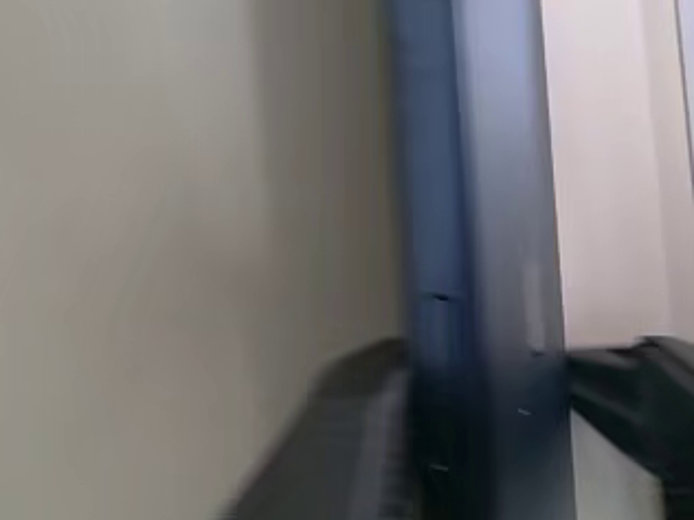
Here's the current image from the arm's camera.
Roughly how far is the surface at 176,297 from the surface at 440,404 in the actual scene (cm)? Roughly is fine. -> 4 cm.
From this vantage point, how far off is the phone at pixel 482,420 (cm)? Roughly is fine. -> 9 cm.
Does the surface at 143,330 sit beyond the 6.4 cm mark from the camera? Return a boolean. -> True
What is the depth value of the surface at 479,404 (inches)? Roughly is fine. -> 3 in.
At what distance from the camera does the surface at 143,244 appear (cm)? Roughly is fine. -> 11 cm.
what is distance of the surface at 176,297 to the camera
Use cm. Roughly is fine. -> 11 cm.
